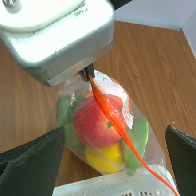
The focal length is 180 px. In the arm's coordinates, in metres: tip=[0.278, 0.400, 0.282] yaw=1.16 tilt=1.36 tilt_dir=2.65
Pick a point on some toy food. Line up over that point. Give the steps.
Toy food: at (100, 133)
Where the gripper would land: (72, 170)
Gap right in the image: about 0.011 m
Gap up in the image: about 0.025 m
Image right, in the arm's axes = (cos(yaw), sin(yaw)) = (cos(1.16), sin(1.16)) = (0.399, 0.917)
Image up, in the arm's axes = (-sin(yaw), cos(yaw)) = (-0.917, 0.399)
Move = gap right * image right + gap up * image up = 0.011 * (0.399, 0.917) + 0.025 * (-0.917, 0.399) = (-0.019, 0.020) m
Goal = tip + move = (0.278, 0.400) + (-0.019, 0.020) = (0.259, 0.420) m
Distance to move = sqrt((-0.019)^2 + 0.020^2) = 0.028 m
Already lined up (within 0.02 m)? 0.028 >= 0.02, so no
